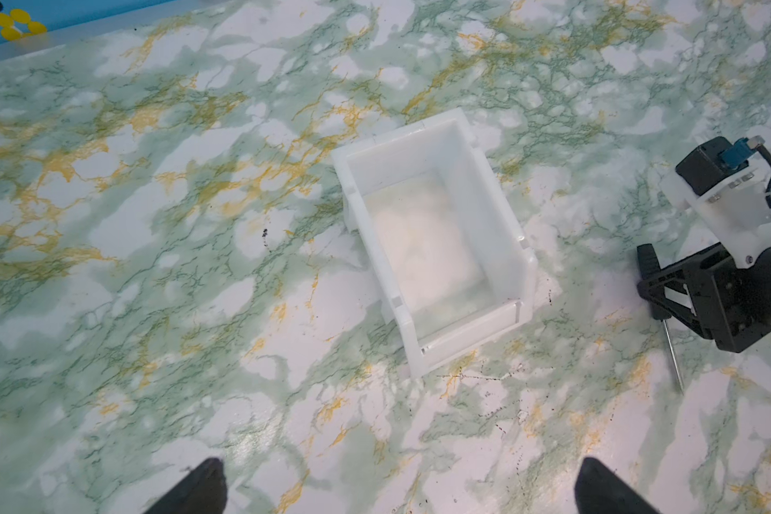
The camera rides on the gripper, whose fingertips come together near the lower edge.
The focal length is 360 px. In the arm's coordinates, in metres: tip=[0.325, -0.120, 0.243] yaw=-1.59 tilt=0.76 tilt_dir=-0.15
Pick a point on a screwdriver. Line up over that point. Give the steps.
Screwdriver: pixel (649, 265)
Where the gripper would land: (358, 414)
Gap right in the picture ≈ 0.292 m
Gap up in the picture ≈ 0.131 m
Picture right, in the arm's axes = (cos(yaw), sin(yaw)) = (cos(-1.59), sin(-1.59)) = (-0.019, -1.000)
Picture up, in the arm's axes = (-sin(yaw), cos(yaw)) = (1.000, -0.019)
Move = gap right · picture right + gap up · picture up = 0.292 · (-0.019, -1.000) + 0.131 · (1.000, -0.019) = (0.125, -0.294) m
Goal = tip + move = (0.325, -0.120) + (0.125, -0.294) = (0.450, -0.414) m
Length of the move = √(0.125² + (-0.294)²) = 0.319 m
Lined up before the move (within 0.02 m)? 0.319 ≥ 0.02, so no
